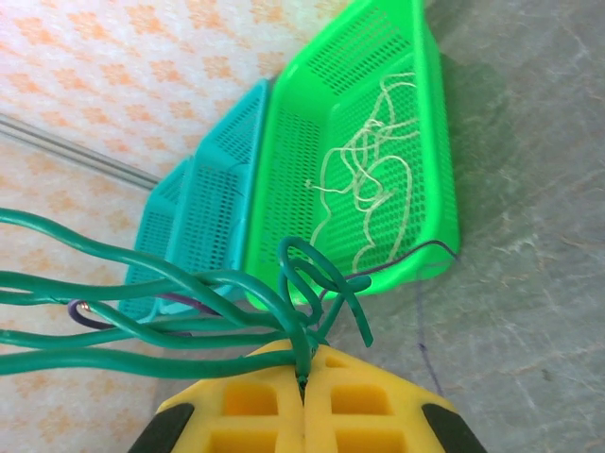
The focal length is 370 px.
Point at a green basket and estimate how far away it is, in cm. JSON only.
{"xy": [326, 92], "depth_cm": 56.5}
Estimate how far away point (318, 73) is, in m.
0.55
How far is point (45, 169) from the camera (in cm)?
80.4
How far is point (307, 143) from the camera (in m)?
0.55
